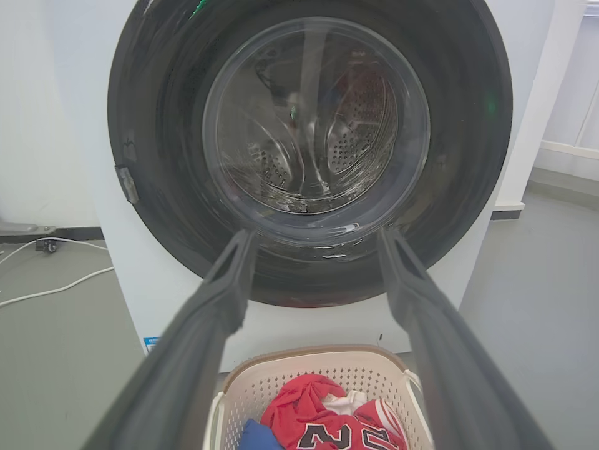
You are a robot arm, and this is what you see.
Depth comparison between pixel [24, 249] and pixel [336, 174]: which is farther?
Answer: Pixel [24, 249]
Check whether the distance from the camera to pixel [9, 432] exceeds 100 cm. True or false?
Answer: False
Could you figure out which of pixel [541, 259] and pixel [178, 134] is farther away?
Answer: Pixel [541, 259]
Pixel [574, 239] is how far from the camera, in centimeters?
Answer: 106.0 cm
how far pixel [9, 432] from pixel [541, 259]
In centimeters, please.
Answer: 142.5 cm
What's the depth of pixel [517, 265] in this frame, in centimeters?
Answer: 94.7 cm
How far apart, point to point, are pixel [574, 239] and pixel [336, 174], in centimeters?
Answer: 116.3 cm
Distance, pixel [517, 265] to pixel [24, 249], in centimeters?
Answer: 164.0 cm
